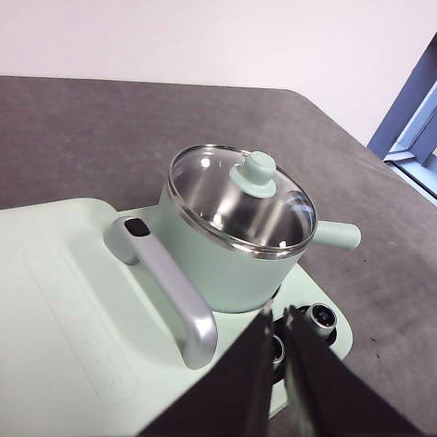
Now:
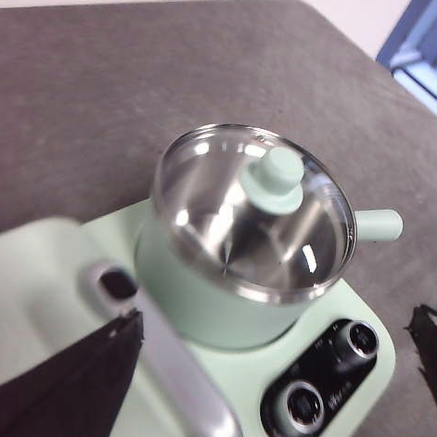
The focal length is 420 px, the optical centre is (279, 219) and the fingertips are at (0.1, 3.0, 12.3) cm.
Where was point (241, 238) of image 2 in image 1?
[230, 223]
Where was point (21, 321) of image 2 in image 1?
[64, 249]
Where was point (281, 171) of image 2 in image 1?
[259, 164]
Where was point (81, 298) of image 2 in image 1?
[108, 243]
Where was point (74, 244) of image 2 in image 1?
[105, 212]
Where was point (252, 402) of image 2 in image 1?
[233, 337]
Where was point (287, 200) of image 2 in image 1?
[264, 189]
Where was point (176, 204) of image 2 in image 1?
[184, 195]
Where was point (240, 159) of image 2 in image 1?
[231, 167]
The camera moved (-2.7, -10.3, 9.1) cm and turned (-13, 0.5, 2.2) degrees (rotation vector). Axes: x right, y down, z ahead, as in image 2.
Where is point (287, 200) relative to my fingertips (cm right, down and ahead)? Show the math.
Same point in image 1: (264, 189)
Lens distortion: small
With the camera's turn undone = (264, 189) rotated by (13, -0.5, -2.2) degrees = (257, 91)
Shift in y = 91 - 200 = -109 px
Pixels from centre = 91 - 219 = -128 px
Depth = (focal length · move down - pixels from centre · move ahead) / shift = (420 · (-10.3) - (-128) · 9.1) / (-109) = (-4326 - (-1164.8)) / (-109) = -3161.2 / (-109) = 29.0 cm
Right of the camera = (x - centre x) · depth / focal length = (287 - 279) · 29.0 / 420 = 0.6 cm
Down from the camera = (y - centre y) · depth / focal length = (200 - 219) · 29.0 / 420 = -1.3 cm
From the fingertips = (right, down, depth) - fingertips = (0.6, -1.3, 29.0) - (0.1, 3.0, 12.3) = (0.5, -4.3, 16.7) cm
Between the fingers? no
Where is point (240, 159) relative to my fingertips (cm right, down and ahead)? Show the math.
Same point in image 1: (231, 167)
Lens distortion: small
With the camera's turn undone = (231, 167) rotated by (13, -0.5, -2.2) degrees = (220, 68)
Shift in y = 68 - 159 = -91 px
Pixels from centre = 68 - 219 = -151 px
Depth = (focal length · move down - pixels from centre · move ahead) / shift = (420 · (-10.3) - (-151) · 9.1) / (-91) = (-4326 - (-1374.1)) / (-91) = -2951.9 / (-91) = 32.4 cm
Right of the camera = (x - centre x) · depth / focal length = (240 - 279) · 32.4 / 420 = -3.0 cm
Down from the camera = (y - centre y) · depth / focal length = (159 - 219) · 32.4 / 420 = -4.6 cm
From the fingertips = (right, down, depth) - fingertips = (-3.0, -4.6, 32.4) - (0.1, 3.0, 12.3) = (-3.1, -7.6, 20.1) cm
Between the fingers? no
